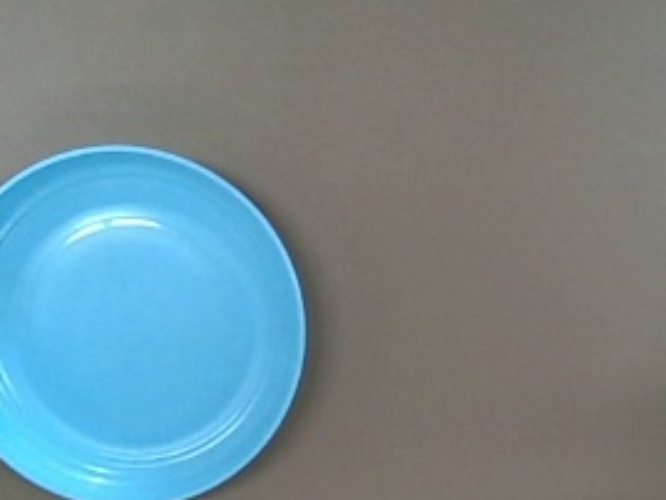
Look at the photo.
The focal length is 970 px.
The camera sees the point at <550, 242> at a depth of 21.0 inches.
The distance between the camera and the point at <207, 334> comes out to 21.2 inches.
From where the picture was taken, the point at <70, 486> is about 21.2 inches away.
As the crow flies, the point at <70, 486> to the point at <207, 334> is 4.5 inches.
